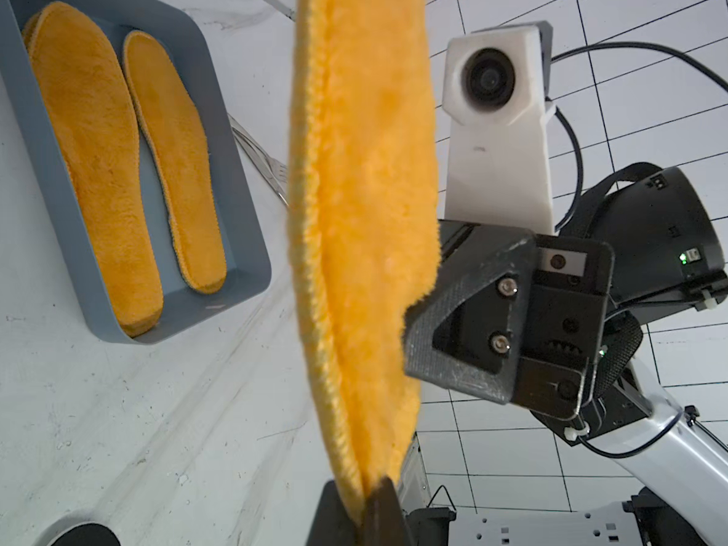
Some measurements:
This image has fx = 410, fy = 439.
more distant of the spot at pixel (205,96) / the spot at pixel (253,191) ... The spot at pixel (253,191).
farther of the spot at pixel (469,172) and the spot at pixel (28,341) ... The spot at pixel (28,341).
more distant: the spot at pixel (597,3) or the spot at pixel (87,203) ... The spot at pixel (597,3).
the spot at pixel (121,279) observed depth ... 31.1 centimetres.
